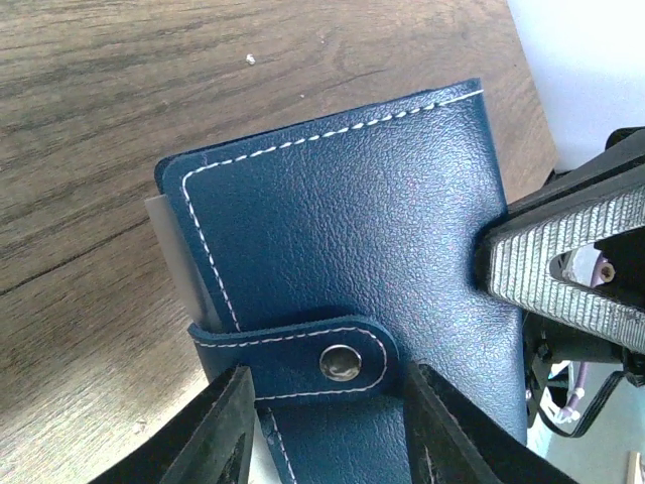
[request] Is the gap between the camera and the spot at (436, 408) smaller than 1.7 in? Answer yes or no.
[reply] No.
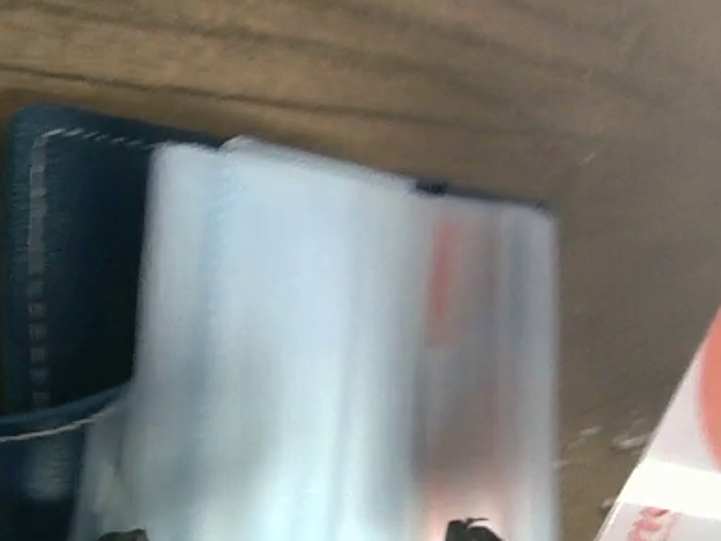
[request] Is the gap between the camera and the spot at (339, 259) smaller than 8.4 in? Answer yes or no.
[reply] Yes.
